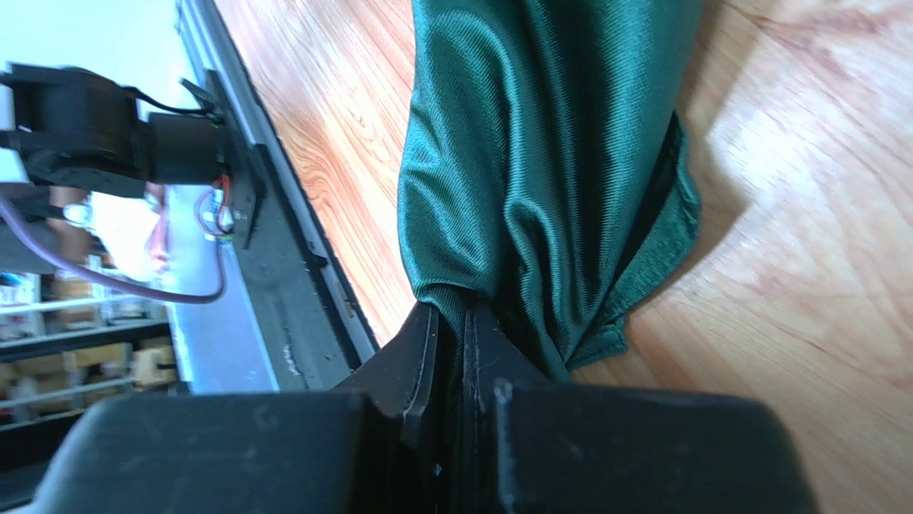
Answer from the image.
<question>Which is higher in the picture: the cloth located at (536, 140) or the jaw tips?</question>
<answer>In the picture, the cloth located at (536, 140) appears higher than the jaw tips.</answer>
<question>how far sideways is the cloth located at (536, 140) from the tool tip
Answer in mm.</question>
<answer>It comes to 23 mm right.</answer>
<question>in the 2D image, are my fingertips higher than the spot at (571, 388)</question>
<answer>Yes.</answer>
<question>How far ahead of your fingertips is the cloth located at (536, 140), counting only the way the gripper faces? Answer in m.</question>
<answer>Around 0.017 m forward.</answer>
